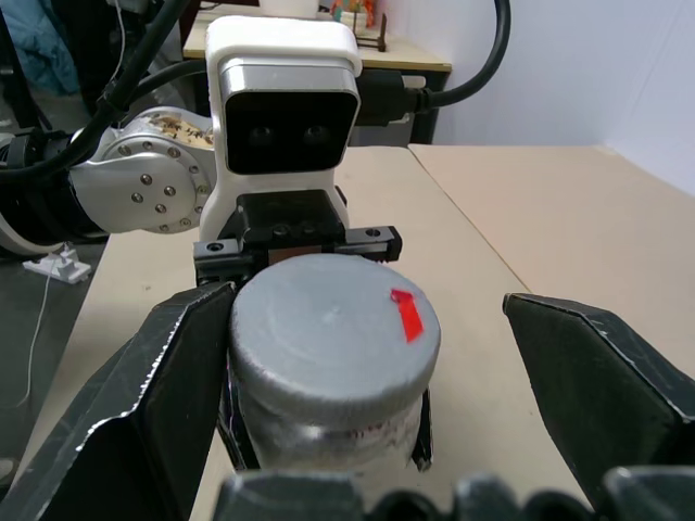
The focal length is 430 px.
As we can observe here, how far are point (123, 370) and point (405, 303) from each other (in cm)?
6.0

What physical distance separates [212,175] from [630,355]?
0.198 metres

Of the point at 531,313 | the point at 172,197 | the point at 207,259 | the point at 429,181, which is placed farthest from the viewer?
the point at 429,181

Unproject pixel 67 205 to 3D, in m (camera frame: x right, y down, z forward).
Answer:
(-0.140, -0.028, 0.219)

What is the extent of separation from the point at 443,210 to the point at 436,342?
1.509 ft

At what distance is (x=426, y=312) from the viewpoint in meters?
0.098

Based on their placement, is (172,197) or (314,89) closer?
(314,89)

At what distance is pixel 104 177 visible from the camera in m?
0.208

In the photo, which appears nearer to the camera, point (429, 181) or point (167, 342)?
point (167, 342)

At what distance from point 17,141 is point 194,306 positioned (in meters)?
0.194

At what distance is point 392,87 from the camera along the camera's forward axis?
149 millimetres

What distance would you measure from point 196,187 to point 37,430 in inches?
6.90

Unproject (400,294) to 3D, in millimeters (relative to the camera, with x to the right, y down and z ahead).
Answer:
(14, 8, 101)

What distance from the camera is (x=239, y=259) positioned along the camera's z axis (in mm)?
142

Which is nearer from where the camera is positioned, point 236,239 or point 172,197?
point 236,239

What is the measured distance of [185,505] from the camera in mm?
66

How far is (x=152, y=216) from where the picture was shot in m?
0.225

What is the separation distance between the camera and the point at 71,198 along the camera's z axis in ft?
0.708

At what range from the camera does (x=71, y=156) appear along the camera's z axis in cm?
17.5

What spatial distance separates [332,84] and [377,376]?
0.084 metres

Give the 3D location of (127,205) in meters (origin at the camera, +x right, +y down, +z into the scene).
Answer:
(-0.109, -0.028, 0.219)

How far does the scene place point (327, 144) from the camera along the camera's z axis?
0.473ft

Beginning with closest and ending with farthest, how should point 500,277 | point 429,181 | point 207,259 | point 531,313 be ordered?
point 531,313, point 207,259, point 500,277, point 429,181
